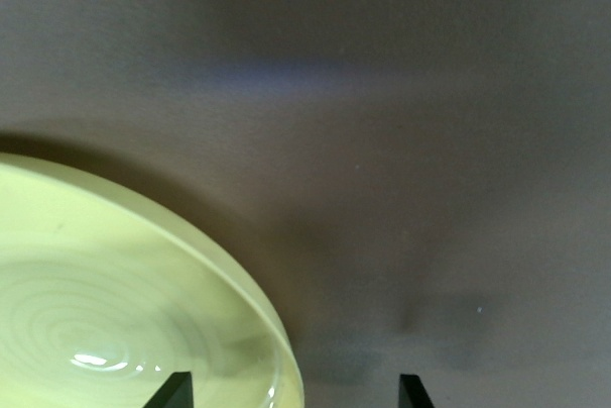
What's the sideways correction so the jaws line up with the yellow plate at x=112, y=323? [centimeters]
Measured left/right from the fingertips, the yellow plate at x=112, y=323 sits 7.3 centimetres left.

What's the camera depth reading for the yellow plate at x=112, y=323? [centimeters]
The depth of the yellow plate at x=112, y=323 is 15.2 centimetres.

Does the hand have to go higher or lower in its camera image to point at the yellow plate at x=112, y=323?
For the jaws to point directly at the yellow plate at x=112, y=323, the camera frame direction is up.

